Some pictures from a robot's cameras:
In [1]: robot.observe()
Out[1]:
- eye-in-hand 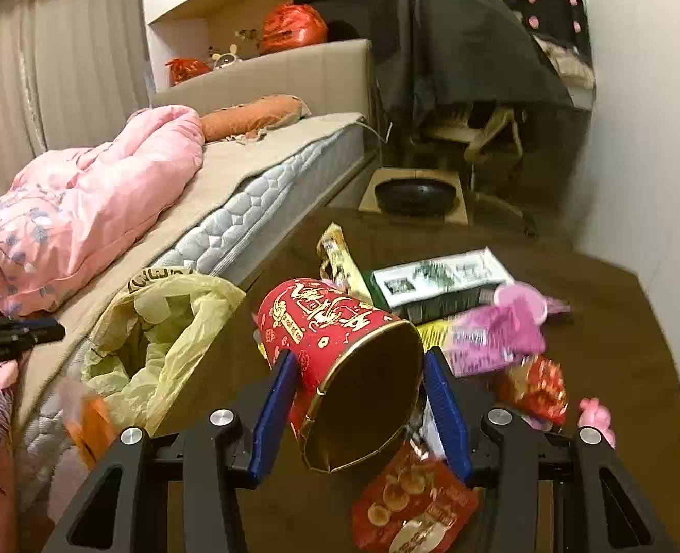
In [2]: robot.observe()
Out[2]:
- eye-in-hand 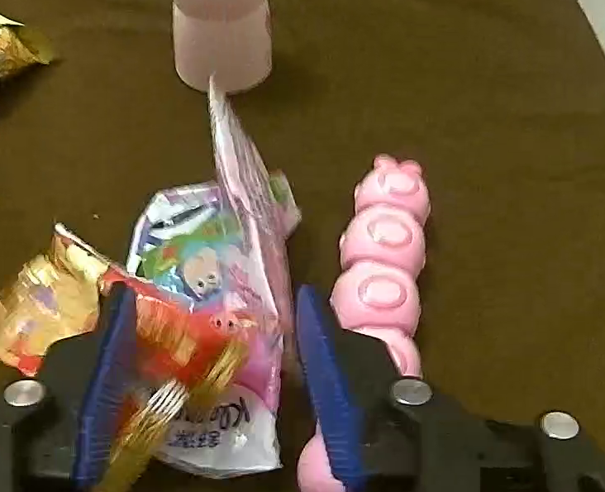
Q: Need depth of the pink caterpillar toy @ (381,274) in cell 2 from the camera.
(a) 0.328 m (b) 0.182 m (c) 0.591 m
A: (b) 0.182 m
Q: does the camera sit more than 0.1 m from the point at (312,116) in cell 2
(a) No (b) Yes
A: (b) Yes
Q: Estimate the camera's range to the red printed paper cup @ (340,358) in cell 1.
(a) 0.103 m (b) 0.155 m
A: (a) 0.103 m
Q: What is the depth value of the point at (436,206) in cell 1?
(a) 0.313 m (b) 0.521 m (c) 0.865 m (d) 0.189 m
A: (c) 0.865 m
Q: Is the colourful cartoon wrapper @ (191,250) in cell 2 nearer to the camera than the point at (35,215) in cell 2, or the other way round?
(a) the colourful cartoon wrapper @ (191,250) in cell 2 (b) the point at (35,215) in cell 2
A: (a) the colourful cartoon wrapper @ (191,250) in cell 2
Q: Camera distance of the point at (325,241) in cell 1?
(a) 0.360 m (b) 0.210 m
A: (a) 0.360 m
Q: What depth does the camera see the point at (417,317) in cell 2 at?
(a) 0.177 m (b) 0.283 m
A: (a) 0.177 m
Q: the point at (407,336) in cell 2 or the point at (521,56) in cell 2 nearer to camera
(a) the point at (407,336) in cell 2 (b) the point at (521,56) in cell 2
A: (a) the point at (407,336) in cell 2
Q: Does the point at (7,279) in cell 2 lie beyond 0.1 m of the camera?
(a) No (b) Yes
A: (b) Yes
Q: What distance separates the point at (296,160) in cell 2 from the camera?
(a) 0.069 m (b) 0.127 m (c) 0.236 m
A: (c) 0.236 m
